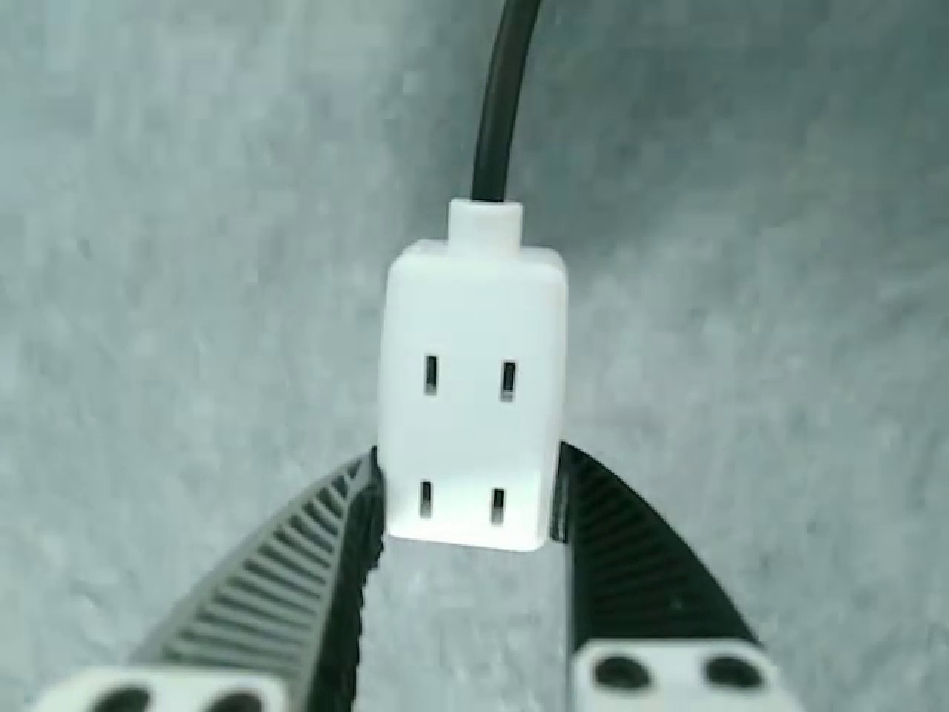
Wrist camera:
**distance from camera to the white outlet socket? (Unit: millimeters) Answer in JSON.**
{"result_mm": 109}

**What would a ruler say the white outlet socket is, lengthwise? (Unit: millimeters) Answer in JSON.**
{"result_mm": 59}

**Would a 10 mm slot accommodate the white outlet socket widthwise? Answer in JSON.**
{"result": false}

